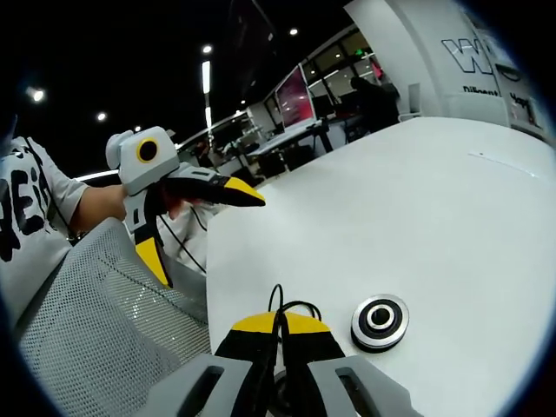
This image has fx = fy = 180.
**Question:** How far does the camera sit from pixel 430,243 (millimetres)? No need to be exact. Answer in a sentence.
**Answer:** From the lens, pixel 430,243 is about 143 mm away.

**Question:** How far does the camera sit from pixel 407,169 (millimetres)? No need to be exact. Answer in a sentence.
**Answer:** From the lens, pixel 407,169 is about 286 mm away.

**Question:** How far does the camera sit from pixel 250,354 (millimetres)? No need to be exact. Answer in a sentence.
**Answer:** From the lens, pixel 250,354 is about 58 mm away.

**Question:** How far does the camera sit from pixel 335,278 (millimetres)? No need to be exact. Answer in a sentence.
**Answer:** From the lens, pixel 335,278 is about 170 mm away.

